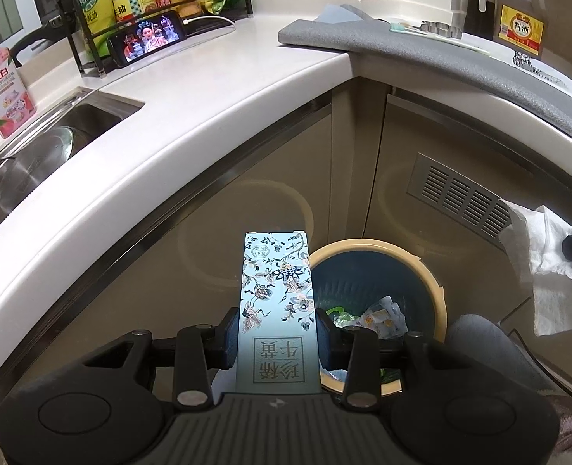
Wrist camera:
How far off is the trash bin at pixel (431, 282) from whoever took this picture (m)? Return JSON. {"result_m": 0.473}
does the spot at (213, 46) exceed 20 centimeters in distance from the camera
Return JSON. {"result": true}
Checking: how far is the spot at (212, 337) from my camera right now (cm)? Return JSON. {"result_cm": 10.5}
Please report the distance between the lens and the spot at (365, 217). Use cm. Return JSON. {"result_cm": 57.3}
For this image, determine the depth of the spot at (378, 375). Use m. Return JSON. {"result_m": 0.072}
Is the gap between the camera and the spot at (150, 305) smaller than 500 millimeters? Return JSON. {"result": true}
